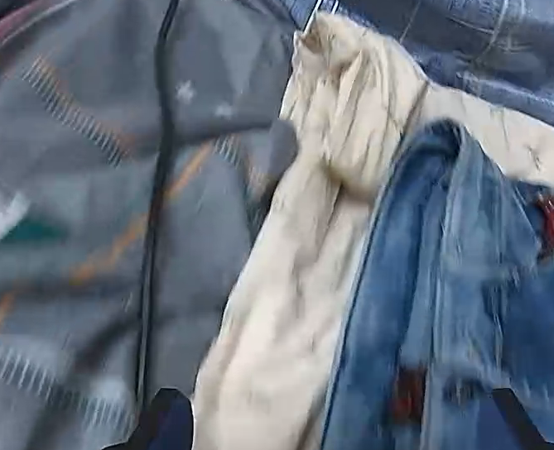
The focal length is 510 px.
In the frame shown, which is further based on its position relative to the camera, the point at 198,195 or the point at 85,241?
the point at 198,195

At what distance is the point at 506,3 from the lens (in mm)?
346

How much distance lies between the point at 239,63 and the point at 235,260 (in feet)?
0.552

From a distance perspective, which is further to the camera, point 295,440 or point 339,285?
point 339,285

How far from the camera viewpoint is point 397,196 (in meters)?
0.301

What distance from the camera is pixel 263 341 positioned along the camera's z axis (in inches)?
10.66

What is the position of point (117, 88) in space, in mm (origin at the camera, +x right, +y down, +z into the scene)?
(-96, -82, 287)

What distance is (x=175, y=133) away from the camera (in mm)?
291

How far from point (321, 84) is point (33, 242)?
0.677 feet

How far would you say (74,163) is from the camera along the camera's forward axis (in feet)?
0.807

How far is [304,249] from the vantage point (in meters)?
0.309

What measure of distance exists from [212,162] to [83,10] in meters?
0.148

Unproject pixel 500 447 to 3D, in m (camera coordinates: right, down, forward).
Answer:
(0.046, 0.046, 0.090)

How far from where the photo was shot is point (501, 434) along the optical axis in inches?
3.63

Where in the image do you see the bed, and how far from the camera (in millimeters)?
[268, 326], 275 millimeters

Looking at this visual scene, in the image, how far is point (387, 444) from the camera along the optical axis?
0.202 metres

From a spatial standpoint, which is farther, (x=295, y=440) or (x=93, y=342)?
(x=295, y=440)

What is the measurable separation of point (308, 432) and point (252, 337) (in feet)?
0.194
